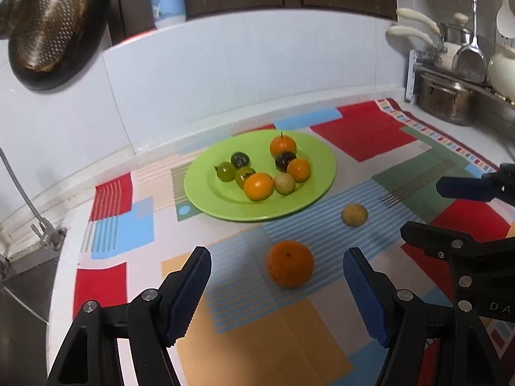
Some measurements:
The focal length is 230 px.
Suppose a person claims the small tan fruit near <354, 215> is farther from the lens than the large orange near <280, 144>. Is that person right or wrong?
wrong
Would cropping away the left half of this picture keep the small tan fruit near <354, 215> in view?
yes
